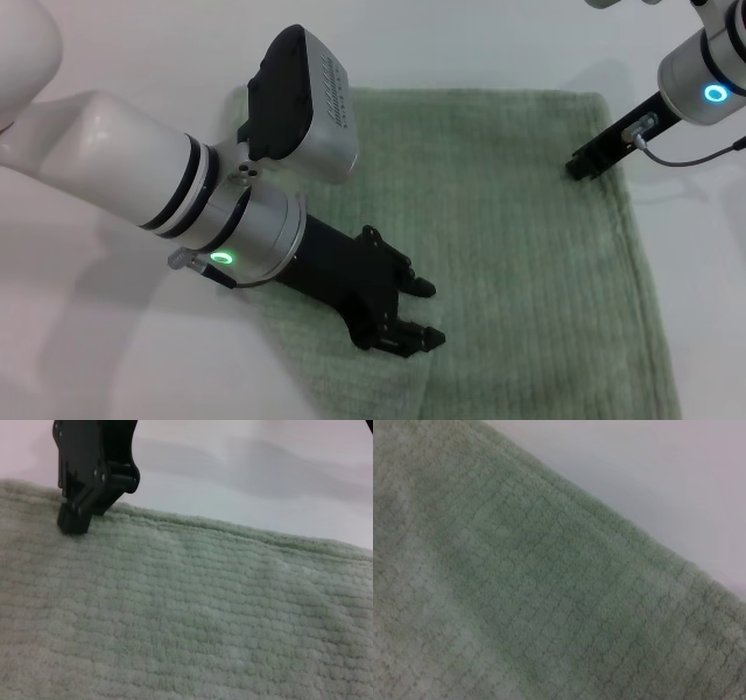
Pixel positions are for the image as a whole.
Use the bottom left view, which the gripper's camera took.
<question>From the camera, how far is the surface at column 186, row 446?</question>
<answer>I'd say 43.1 cm.</answer>
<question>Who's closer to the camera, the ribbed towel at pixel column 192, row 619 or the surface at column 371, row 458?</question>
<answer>The ribbed towel at pixel column 192, row 619, it seems.</answer>
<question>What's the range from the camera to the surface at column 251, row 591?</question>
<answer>26.5 cm or so.</answer>
